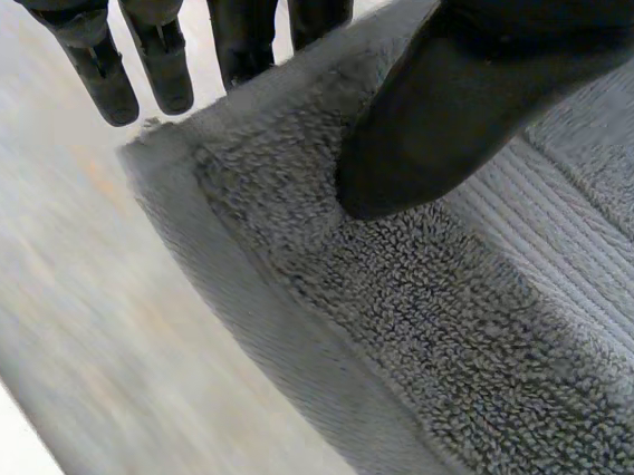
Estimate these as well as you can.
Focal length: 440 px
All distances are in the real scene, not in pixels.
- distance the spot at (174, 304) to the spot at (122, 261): 0.083 meters.
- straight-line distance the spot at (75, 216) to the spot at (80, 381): 0.196 meters.
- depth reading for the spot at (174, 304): 0.520 meters.
